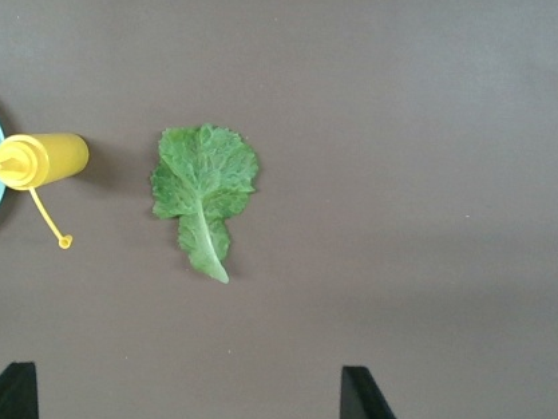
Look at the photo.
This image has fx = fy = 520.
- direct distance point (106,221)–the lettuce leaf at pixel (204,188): 4.8 inches
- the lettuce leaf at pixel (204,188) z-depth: 21.9 inches
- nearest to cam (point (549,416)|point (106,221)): Point (106,221)
